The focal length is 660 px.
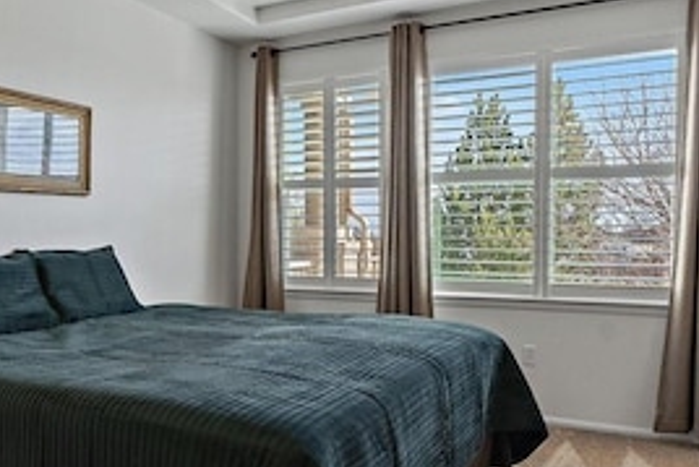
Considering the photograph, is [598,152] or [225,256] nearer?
[598,152]

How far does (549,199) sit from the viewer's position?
162 inches

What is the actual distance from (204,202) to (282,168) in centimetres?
62

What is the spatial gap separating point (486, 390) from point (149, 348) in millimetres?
1371

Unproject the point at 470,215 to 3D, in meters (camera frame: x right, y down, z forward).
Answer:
(0.74, -0.10, 4.30)

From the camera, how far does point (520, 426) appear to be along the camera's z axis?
9.78ft

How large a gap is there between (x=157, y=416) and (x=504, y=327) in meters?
2.92

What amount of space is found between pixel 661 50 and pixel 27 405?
12.1ft

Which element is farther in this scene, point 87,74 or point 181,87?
point 181,87

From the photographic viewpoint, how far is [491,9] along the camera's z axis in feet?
13.8

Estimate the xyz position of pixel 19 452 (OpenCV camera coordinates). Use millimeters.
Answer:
(-927, 615, 1753)

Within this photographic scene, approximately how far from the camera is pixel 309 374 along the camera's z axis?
1958mm

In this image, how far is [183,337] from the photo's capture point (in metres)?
2.67

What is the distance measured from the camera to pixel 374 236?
459 cm

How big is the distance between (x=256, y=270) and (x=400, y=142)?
4.51 ft

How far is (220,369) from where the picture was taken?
6.56ft

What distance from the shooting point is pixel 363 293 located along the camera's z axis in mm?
4573

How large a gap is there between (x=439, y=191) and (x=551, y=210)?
2.28ft

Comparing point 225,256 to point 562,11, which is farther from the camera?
point 225,256

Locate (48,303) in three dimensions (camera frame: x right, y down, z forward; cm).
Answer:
(-144, 34, 302)

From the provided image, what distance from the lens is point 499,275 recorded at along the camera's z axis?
4.20m
